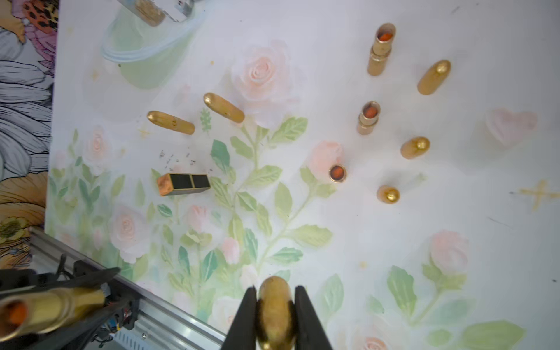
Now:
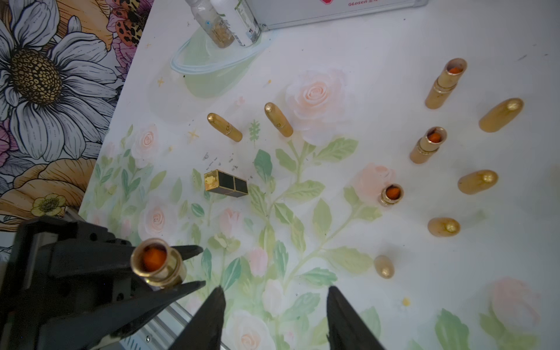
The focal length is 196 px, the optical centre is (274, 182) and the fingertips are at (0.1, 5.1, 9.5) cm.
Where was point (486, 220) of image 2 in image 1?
[425, 182]
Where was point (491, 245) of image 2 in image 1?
[429, 204]
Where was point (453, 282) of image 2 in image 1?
[399, 241]
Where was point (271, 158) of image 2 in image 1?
[227, 147]
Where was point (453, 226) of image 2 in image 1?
[393, 195]
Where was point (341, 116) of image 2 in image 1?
[289, 93]
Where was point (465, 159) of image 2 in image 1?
[405, 124]
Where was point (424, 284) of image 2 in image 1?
[376, 246]
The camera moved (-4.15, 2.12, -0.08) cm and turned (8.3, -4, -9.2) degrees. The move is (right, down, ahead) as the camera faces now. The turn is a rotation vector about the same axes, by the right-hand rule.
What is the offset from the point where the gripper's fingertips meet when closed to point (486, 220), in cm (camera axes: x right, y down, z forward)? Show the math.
Same point in image 1: (425, 182)
Lens distortion: small
Without the rotation = (425, 182) rotated by (-8.3, 4, 9.2) degrees = (447, 239)
Shift in x = 447 - 486 = -39 px
Pixels from centre = 447 - 274 = 173 px
Depth = (focal length * move right - pixels from centre * move ahead) / shift = (196 * (-4.15) - 173 * (-0.08)) / (-39) = (-813.4 - (-13.84)) / (-39) = -799.56 / (-39) = 20.5 cm
Right of the camera: about 22.2 cm
Down from the camera: about 3.7 cm
Offset = (right, down, depth) - fingertips = (22.2, 3.7, 20.5) - (0.1, 5.1, 9.5) = (22.1, -1.4, 11.0) cm
Would the fingertips close on that exact spot? no
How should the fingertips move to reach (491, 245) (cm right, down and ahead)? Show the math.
Same point in image 1: (429, 204)
Lens distortion: small
Without the rotation = (429, 204) rotated by (-8.3, 4, 9.2) degrees = (451, 264)
Shift in x = 451 - 491 = -40 px
Pixels from centre = 451 - 274 = 177 px
Depth = (focal length * move right - pixels from centre * move ahead) / shift = (196 * (-4.15) - 177 * (-0.08)) / (-40) = (-813.4 - (-14.16)) / (-40) = -799.24 / (-40) = 20.0 cm
Right of the camera: about 22.1 cm
Down from the camera: about 6.0 cm
Offset = (right, down, depth) - fingertips = (22.1, 6.0, 20.0) - (0.1, 5.1, 9.5) = (22.0, 0.9, 10.5) cm
Would the fingertips close on that exact spot? no
